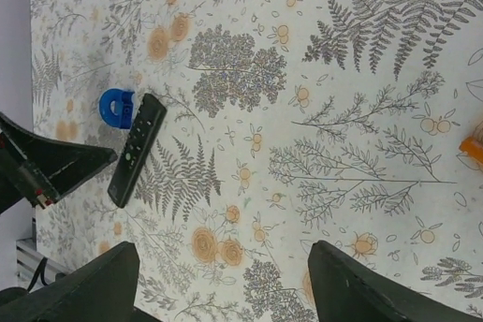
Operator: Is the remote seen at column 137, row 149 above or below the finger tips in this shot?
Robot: Above
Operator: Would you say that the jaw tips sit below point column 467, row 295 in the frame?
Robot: No
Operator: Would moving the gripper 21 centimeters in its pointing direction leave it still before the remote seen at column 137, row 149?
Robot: Yes
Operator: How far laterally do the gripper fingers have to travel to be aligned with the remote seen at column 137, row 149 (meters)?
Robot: Left by 0.109 meters
